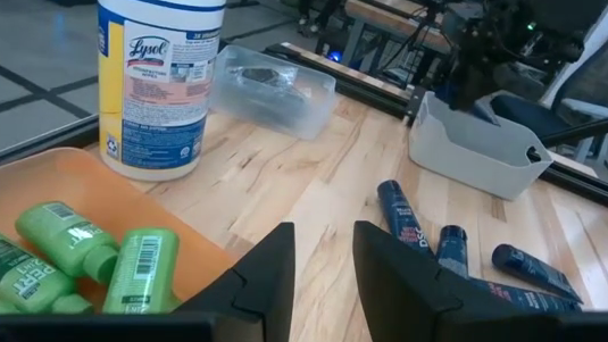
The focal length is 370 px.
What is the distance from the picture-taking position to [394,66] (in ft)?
11.508

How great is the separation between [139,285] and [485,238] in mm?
422

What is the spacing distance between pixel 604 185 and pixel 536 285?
1.342ft

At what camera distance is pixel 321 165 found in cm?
50.7

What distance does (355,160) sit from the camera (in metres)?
0.543

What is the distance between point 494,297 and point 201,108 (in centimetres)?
34.1

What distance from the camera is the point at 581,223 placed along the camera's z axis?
1.937 feet

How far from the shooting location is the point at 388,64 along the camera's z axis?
126.36 inches

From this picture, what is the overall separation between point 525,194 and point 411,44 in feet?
4.874

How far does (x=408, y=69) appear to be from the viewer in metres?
3.490

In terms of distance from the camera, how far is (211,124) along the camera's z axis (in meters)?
0.511

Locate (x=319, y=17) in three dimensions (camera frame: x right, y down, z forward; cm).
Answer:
(19.1, -187.5, 447.8)

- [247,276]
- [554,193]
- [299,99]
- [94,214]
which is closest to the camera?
[247,276]

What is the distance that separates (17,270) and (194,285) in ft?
0.369

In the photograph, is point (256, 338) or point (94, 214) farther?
point (94, 214)

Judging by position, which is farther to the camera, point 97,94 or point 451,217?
point 97,94

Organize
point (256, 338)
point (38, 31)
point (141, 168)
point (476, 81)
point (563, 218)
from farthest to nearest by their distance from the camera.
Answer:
point (38, 31) → point (563, 218) → point (476, 81) → point (141, 168) → point (256, 338)

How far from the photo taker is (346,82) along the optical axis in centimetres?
78.0

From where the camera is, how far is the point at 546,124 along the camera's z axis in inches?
83.40

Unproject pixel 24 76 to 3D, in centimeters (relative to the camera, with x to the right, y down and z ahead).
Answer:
(-165.9, -56.0, 211.3)

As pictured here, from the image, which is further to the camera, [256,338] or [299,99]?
[299,99]

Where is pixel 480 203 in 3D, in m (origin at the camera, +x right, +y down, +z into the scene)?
(0.260, 0.048, 0.548)

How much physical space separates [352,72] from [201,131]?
1.950 ft
